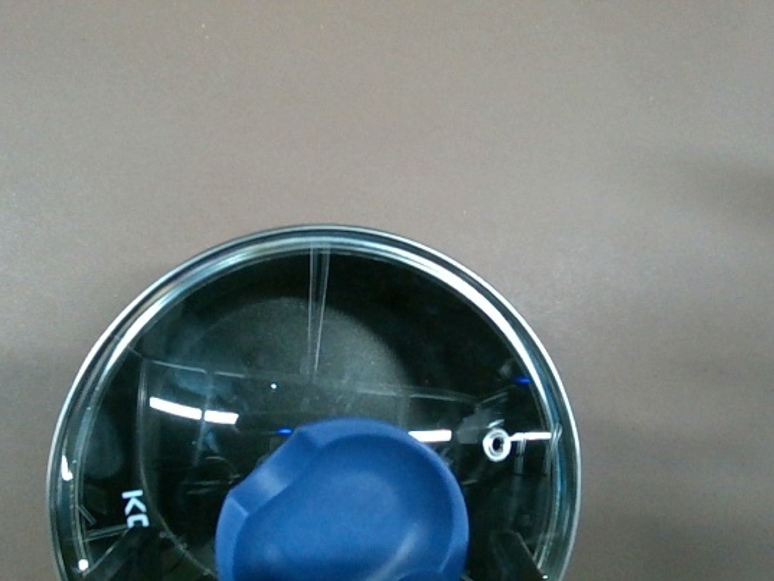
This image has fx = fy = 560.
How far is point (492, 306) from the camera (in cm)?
19.2
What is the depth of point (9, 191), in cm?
24.4
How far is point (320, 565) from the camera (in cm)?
13.2
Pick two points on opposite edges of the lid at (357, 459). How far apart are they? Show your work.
True size ~ 17.1 cm
Opposite edges: (51, 459), (578, 459)
Size in the image = 578 - 51 = 527 px
